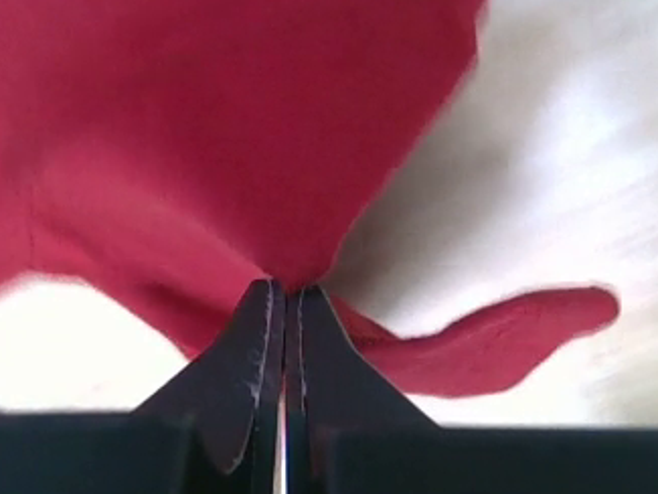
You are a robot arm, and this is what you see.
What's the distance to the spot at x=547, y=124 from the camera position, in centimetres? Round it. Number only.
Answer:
24
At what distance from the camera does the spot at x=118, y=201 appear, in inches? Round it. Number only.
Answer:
10
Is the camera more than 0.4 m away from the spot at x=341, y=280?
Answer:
nope
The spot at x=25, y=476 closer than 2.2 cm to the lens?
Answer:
nope
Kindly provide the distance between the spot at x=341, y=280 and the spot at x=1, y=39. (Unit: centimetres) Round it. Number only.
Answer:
14
